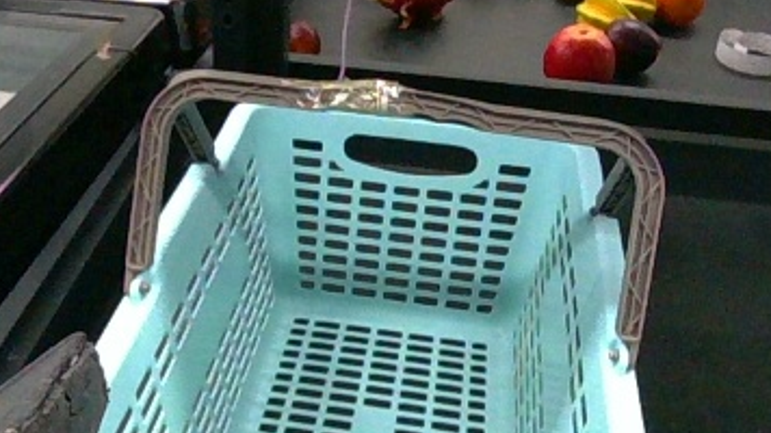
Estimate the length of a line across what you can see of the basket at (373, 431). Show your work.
Real size ~ 28.9 cm
Edge pixels: (111, 321), (640, 414)
Size in pixels = sqrt((640 - 111)**2 + (414 - 321)**2) = 537 px
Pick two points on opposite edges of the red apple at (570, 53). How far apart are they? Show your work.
Real size ~ 9.3 cm
Edge pixels: (544, 53), (613, 53)
Size in pixels = 613 - 544 = 69 px
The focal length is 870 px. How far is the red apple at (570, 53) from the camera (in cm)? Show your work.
Distance from the camera = focal length * real size / size in pixels = 870 * 9.3 / 69 = 117.3 cm
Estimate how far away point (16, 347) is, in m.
0.65
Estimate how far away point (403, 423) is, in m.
0.68
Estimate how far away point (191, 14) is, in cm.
101.2
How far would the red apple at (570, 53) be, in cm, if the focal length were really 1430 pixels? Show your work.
Distance from the camera = focal length * real size / size in pixels = 1430 * 9.3 / 69 = 192.7 cm
